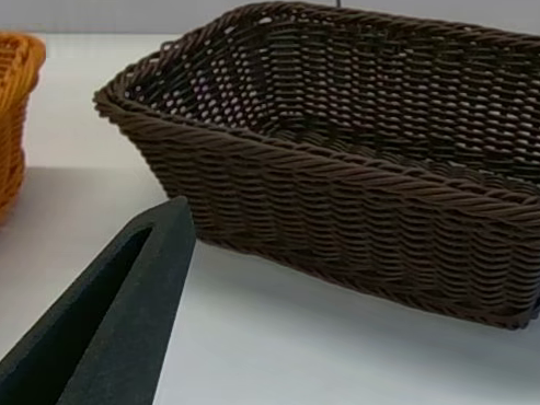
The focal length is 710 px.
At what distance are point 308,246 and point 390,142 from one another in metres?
0.146

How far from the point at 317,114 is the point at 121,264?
0.440 metres

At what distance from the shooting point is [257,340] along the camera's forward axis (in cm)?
37.8

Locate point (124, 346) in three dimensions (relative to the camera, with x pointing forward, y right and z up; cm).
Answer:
(9.6, -1.8, -1.9)

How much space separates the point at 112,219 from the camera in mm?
486

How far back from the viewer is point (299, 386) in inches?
13.73

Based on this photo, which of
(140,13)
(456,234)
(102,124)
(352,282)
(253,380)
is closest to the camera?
(456,234)

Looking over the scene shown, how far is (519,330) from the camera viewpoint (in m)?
0.355

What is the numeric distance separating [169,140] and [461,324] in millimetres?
183

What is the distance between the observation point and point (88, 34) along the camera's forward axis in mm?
752

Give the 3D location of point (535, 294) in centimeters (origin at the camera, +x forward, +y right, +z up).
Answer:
(33.4, 13.2, -4.6)

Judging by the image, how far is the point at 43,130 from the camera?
59.9cm

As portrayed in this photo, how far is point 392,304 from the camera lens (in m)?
0.385

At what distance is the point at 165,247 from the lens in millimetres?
112

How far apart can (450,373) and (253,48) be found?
28.7cm

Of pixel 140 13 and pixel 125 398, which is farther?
pixel 140 13

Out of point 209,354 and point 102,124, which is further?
point 102,124

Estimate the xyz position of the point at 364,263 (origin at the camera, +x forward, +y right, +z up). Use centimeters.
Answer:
(37.9, 5.2, -3.3)

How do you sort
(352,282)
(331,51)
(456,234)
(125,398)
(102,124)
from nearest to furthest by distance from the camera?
(125,398) < (456,234) < (352,282) < (331,51) < (102,124)

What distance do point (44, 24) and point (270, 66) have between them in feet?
1.069

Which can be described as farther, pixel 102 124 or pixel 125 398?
pixel 102 124

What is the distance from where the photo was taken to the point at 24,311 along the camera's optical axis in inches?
16.72

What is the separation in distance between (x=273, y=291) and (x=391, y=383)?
0.317 feet
